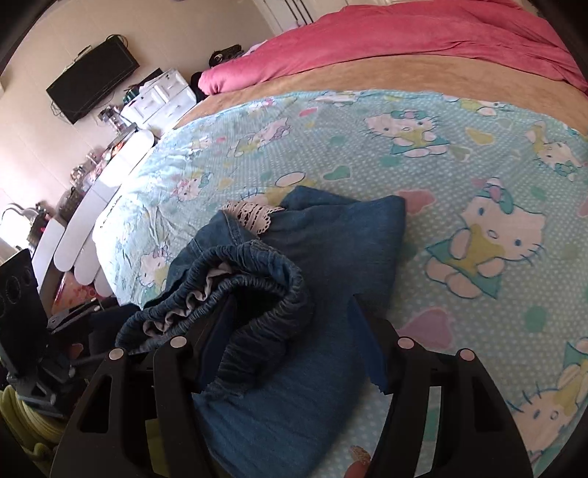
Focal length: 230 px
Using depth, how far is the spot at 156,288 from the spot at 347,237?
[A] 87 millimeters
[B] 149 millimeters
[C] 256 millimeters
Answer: C
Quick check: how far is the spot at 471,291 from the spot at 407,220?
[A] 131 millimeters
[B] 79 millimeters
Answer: B
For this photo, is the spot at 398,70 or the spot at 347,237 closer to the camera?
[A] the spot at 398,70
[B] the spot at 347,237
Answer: B
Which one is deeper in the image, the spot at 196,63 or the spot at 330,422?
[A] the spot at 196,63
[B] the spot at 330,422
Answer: A
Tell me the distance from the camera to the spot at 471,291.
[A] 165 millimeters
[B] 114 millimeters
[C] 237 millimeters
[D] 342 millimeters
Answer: B
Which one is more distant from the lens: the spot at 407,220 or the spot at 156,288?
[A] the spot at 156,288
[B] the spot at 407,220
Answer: A
